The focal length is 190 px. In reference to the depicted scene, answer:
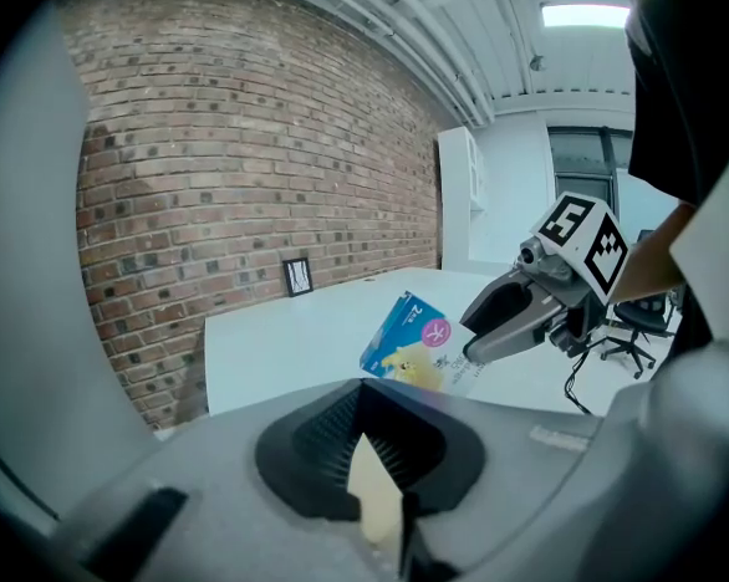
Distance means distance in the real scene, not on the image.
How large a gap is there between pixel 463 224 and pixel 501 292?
153.4 cm

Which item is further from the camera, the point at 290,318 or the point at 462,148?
the point at 462,148

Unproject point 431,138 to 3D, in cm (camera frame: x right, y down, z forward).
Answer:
(61.8, -138.5, 138.8)

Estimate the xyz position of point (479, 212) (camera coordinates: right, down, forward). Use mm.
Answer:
(1362, -926, 1940)

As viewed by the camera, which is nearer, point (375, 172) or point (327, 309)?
point (327, 309)

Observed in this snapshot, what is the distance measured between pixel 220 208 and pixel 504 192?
111.36 inches

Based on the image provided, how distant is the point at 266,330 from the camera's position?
1.569ft

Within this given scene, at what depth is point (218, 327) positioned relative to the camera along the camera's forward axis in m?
0.477

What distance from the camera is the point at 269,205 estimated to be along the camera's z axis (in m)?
0.634

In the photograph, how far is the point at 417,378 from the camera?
17.8cm

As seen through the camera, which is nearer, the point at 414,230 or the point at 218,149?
the point at 218,149

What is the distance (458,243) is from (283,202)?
1.429 metres

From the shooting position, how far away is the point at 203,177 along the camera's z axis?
0.445 m

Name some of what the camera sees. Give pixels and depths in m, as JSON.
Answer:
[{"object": "box", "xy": [408, 341], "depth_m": 0.171}]

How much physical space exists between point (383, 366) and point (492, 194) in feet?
9.149

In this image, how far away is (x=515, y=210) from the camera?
188.4 cm

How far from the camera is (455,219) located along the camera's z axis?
1.480 m

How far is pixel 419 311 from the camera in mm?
166
